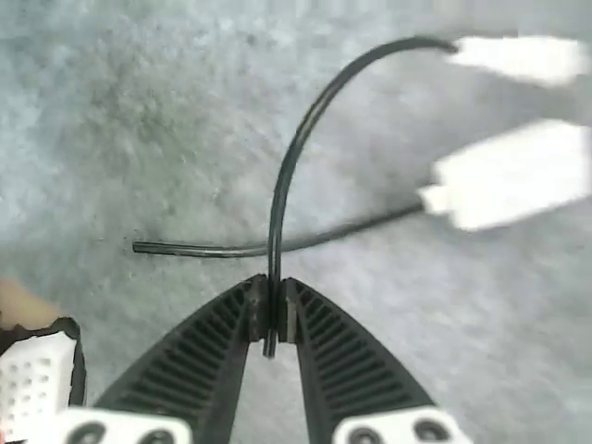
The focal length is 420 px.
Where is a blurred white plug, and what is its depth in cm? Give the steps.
Pixel: (523, 57)
Edge pixels: (517, 80), (520, 37)
Apparent span = sqrt((520 - 517)^2 + (80 - 37)^2) = 43 px
Actual span ≈ 1.5 cm
Distance = focal length * actual span / apparent span = 420 * 1.5 / 43 = 14.7 cm
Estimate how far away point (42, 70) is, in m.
0.157
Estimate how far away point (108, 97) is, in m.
0.161
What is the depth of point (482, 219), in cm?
17.9
